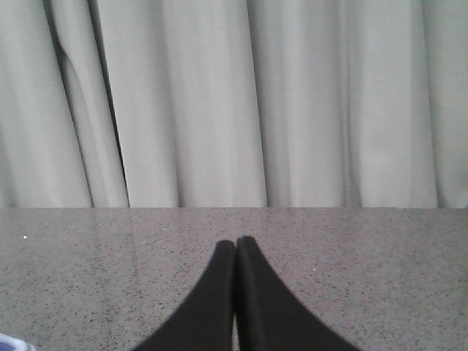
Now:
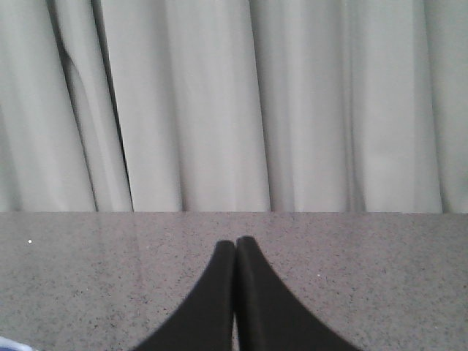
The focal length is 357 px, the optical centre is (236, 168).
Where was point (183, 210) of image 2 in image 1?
[180, 206]
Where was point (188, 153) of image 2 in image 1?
[184, 149]
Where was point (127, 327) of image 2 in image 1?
[123, 322]
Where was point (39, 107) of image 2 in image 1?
[35, 102]
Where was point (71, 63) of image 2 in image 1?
[67, 60]
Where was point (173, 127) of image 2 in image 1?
[169, 123]
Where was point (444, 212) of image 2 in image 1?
[440, 207]
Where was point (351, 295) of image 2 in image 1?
[346, 289]
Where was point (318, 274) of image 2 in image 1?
[314, 269]
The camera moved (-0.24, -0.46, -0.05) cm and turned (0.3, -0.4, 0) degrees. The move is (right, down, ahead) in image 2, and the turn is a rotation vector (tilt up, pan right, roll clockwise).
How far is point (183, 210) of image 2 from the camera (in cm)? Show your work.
Match in image 1: (180, 206)
Lens distortion: small
With the camera's turn undone = (180, 206) rotated by (-0.3, 0.4, 0) degrees = (183, 208)
Shift in y = 208 − 210 = -2 px, too small to triangulate
Estimated depth ≈ 70.0 cm
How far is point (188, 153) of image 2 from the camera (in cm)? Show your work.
Match in image 1: (184, 149)
Lens distortion: small
With the camera's turn undone = (184, 149) rotated by (-0.3, 0.4, 0) degrees = (187, 151)
Shift in y = 151 − 153 = -2 px, too small to triangulate
Estimated depth ≈ 67.2 cm
